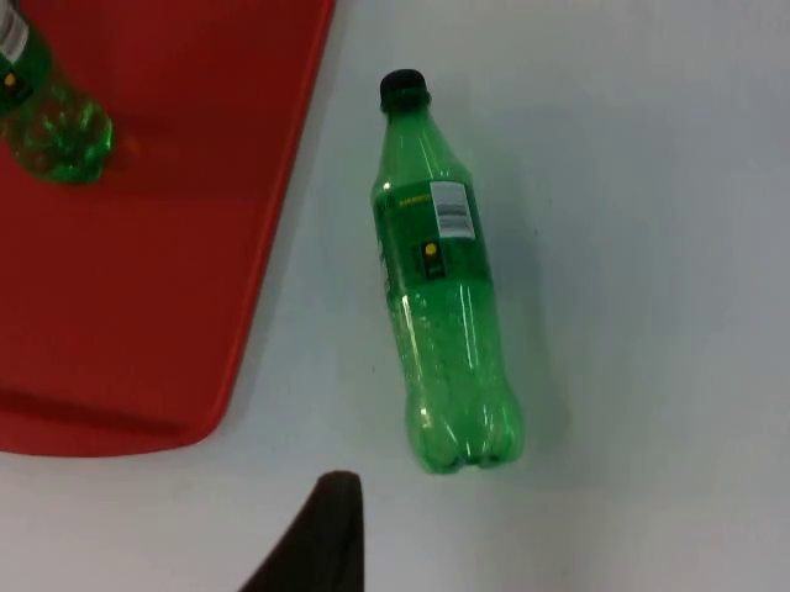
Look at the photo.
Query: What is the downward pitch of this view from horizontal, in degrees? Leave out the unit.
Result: 72
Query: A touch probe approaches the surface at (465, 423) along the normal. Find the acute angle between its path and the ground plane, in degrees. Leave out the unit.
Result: 83
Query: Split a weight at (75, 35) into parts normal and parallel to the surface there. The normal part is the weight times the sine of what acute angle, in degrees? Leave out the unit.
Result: 89
